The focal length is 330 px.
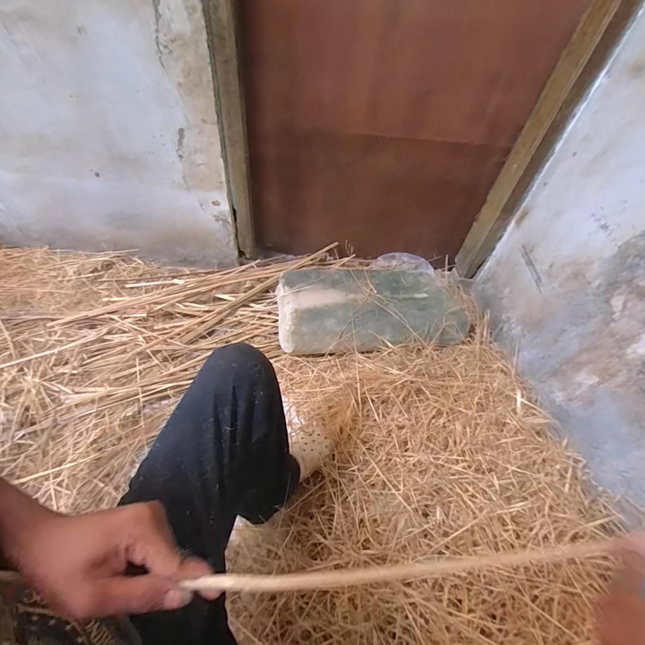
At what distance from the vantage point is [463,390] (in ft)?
3.138

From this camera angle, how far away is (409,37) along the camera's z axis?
847 mm

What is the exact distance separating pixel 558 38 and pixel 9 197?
167.6 cm

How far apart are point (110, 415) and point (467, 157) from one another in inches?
51.45

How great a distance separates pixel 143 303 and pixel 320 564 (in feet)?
2.938

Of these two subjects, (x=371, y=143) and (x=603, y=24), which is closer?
(x=603, y=24)

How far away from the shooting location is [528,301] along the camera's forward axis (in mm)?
979

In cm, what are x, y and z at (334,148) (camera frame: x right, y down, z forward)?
(3.9, -57.0, 108.5)

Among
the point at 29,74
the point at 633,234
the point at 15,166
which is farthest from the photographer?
the point at 15,166

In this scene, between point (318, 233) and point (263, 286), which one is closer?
point (263, 286)

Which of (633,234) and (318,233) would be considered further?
(318,233)

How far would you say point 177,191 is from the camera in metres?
1.047

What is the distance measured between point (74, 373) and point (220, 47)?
37.29 inches

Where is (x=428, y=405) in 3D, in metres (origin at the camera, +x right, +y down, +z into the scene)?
(0.290, 0.228, 0.930)

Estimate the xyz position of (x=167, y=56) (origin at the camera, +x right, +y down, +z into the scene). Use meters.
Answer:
(-0.372, -0.636, 0.781)

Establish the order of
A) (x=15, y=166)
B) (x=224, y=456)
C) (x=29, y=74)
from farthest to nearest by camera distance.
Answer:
(x=15, y=166) > (x=29, y=74) > (x=224, y=456)

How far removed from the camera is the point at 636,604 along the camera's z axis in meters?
0.280

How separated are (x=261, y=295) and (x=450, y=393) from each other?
691 mm

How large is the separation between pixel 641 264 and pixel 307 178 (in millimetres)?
932

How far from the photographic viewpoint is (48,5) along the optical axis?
716 mm

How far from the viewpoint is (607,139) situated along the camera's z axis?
763mm

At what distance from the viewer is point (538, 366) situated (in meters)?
0.922

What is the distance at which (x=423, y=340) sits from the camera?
3.393ft
